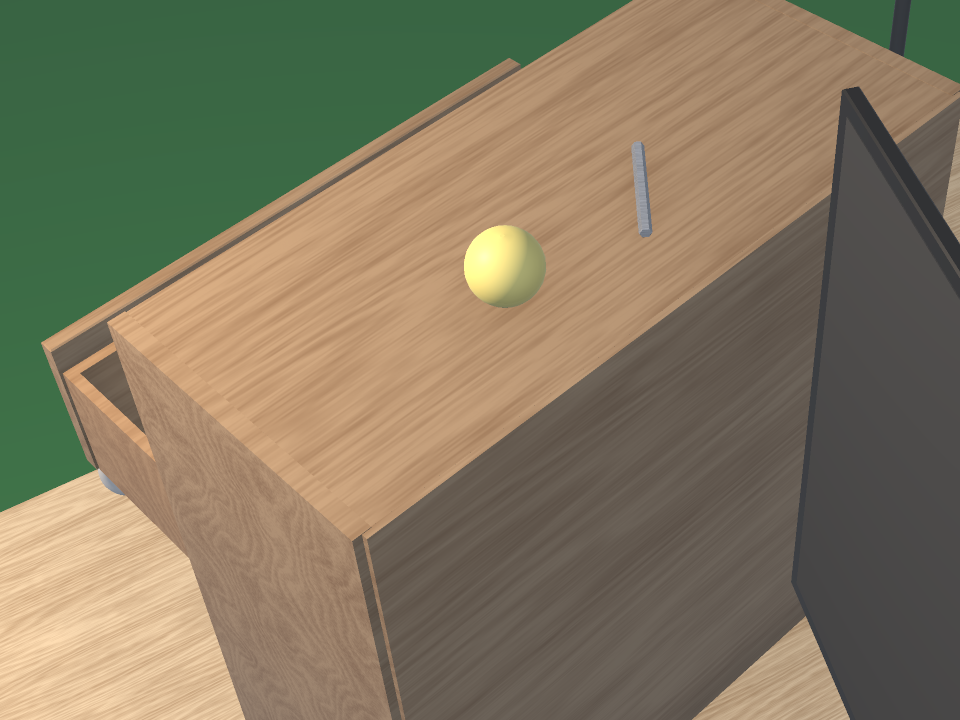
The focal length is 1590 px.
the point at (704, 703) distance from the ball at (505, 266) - 44.0 centimeters.
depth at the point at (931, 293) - 64.3 centimeters.
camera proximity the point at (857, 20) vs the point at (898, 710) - The point at (898, 710).
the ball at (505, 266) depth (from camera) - 75.1 centimeters.
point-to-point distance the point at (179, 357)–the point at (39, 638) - 46.4 centimeters.
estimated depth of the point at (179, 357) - 77.4 centimeters.
